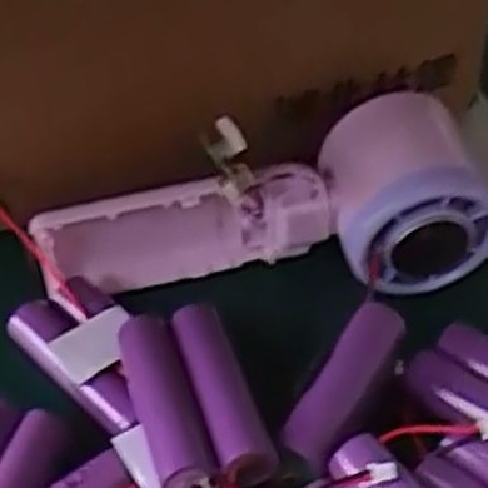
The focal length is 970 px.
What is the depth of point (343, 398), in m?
0.308
